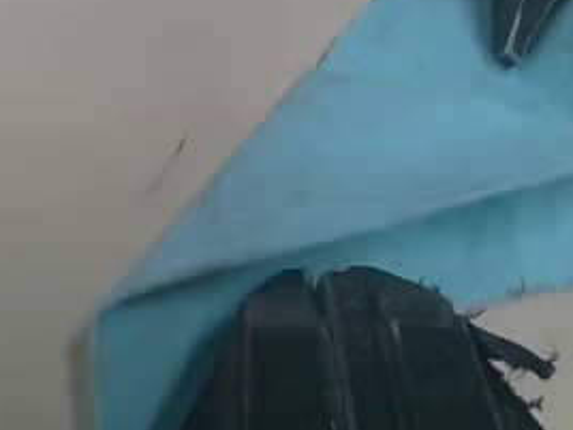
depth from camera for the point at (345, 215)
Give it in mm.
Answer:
approximately 108 mm
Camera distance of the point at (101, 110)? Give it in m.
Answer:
approximately 0.113 m
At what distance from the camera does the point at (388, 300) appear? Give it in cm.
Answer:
approximately 7.8 cm
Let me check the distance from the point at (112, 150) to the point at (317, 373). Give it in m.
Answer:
approximately 0.054 m
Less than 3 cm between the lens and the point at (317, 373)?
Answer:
no
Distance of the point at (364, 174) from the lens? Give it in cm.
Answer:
approximately 11.3 cm
